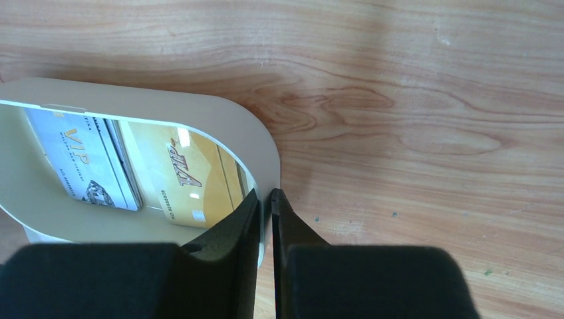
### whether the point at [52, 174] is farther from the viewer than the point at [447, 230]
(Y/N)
Y

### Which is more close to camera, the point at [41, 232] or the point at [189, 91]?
the point at [189, 91]

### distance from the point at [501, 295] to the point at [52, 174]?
about 31.6 centimetres

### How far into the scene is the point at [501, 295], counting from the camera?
about 17.2 centimetres

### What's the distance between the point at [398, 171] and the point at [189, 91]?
about 12.0 centimetres

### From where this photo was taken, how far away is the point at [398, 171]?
about 14.9 centimetres

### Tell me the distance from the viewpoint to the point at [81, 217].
about 20.6 centimetres

